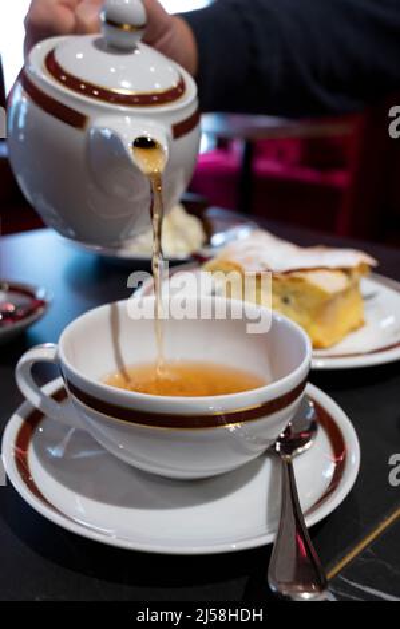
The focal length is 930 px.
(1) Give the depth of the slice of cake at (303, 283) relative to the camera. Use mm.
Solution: I'd estimate 568 mm.
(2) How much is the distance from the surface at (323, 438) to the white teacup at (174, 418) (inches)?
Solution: My estimate is 3.5 in.
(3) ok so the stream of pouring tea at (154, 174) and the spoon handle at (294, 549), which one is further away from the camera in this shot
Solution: The stream of pouring tea, it's more distant.
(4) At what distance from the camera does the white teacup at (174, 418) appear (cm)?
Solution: Estimated at 36.1 cm.
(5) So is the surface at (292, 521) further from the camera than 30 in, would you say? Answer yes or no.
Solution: No.
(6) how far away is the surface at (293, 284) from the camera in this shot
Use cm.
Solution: It's roughly 57.1 cm from the lens.
